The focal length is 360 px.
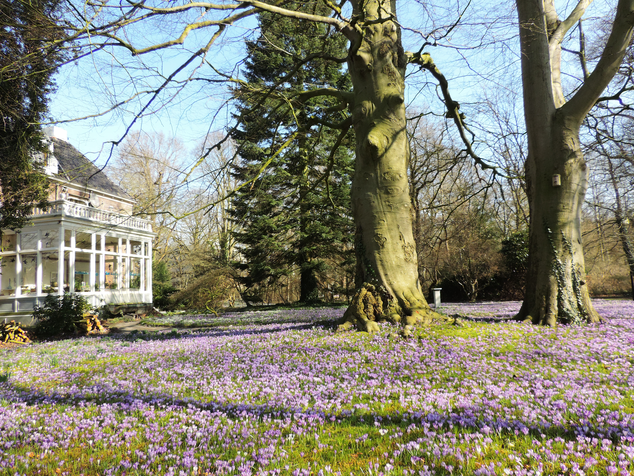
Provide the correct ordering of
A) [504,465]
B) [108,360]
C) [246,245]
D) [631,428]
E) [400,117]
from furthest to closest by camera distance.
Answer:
[246,245] > [400,117] > [108,360] > [631,428] > [504,465]

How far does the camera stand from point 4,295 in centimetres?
2025

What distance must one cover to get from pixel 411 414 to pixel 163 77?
6.54m

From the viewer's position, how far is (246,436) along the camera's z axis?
2.63 metres

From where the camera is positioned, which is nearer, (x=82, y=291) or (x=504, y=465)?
(x=504, y=465)

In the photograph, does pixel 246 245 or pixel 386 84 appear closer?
pixel 386 84

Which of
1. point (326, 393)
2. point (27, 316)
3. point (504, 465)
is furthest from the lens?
point (27, 316)

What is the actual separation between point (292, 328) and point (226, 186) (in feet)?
87.2

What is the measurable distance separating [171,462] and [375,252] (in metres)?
5.23

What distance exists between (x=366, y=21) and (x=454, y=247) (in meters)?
16.2

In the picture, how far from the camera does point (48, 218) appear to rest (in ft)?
60.0

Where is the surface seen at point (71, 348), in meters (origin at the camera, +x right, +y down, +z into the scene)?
(-5.36, 2.42, 7.96)

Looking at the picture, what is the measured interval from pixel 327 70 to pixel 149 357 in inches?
707

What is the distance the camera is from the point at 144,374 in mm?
4793

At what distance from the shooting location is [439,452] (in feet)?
7.20

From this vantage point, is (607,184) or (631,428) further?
(607,184)

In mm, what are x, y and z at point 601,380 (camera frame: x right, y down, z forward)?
(2924, 1465, 3748)

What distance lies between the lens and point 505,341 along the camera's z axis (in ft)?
17.8

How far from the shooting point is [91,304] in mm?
15594

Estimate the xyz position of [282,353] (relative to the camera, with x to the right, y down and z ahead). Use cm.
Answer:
(-52, 173, 549)

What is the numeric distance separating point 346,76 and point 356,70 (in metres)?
13.1

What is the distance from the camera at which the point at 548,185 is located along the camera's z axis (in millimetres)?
7391

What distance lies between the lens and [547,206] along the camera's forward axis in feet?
24.1
